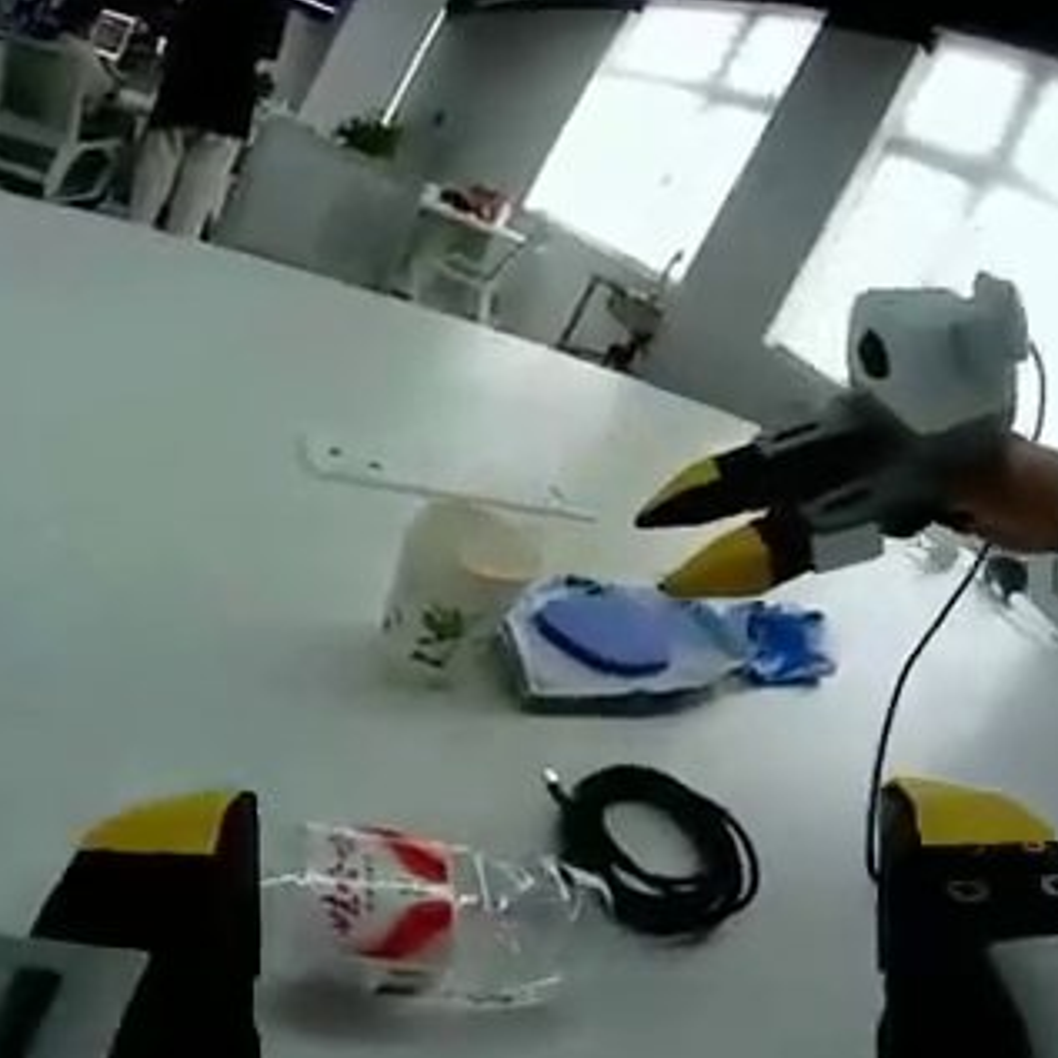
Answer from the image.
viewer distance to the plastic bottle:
7 in
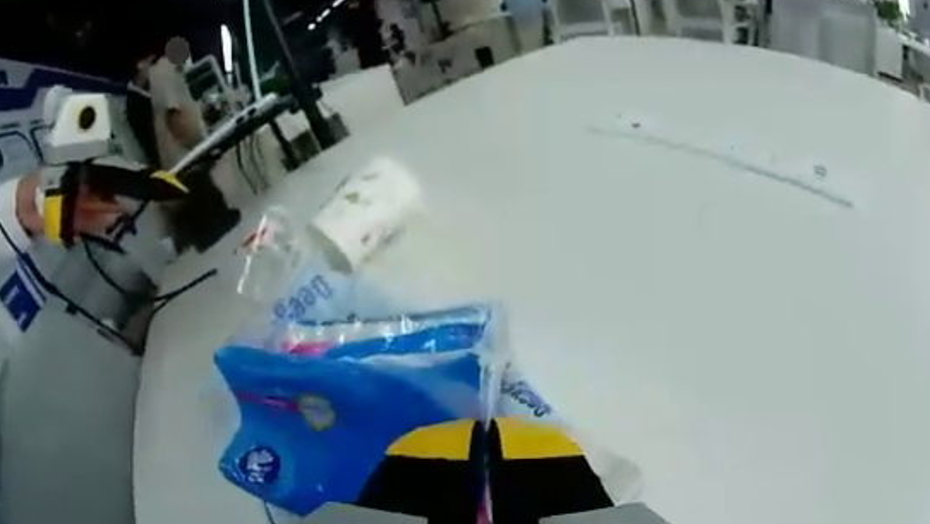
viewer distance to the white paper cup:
11 in
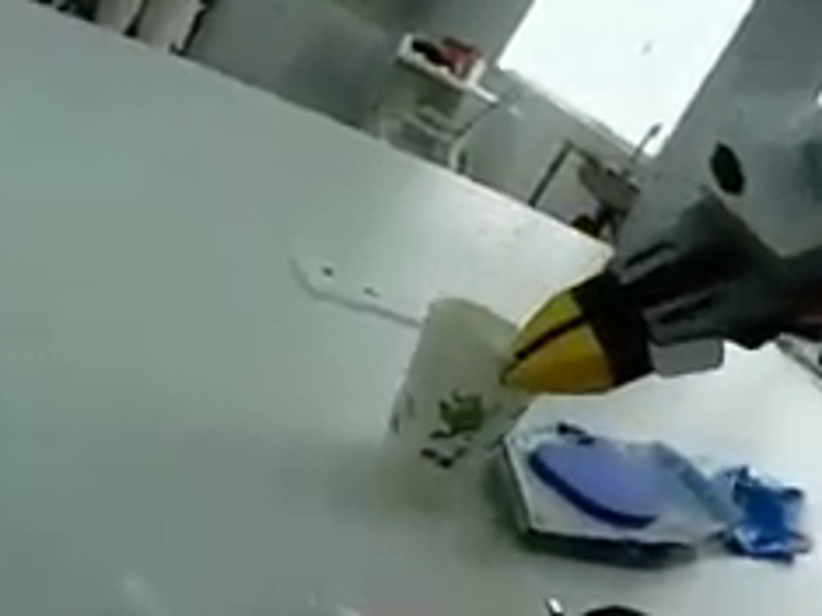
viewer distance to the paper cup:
14 in
